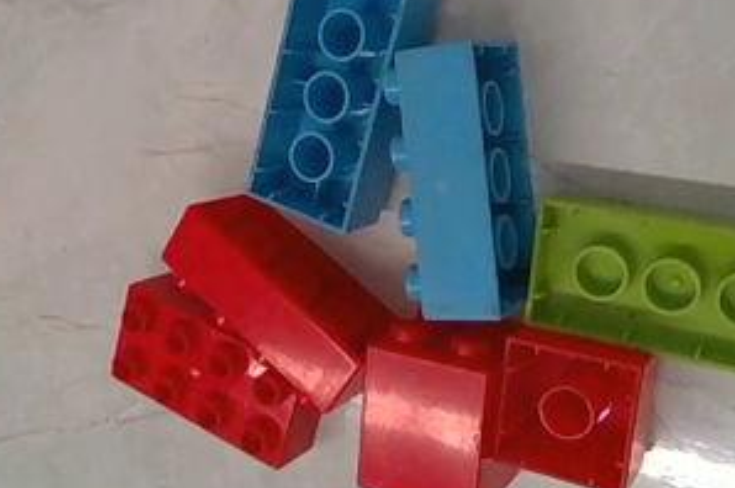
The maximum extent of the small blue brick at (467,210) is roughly 63 mm.
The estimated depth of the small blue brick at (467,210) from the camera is 220 mm.
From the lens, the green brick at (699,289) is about 213 mm away.
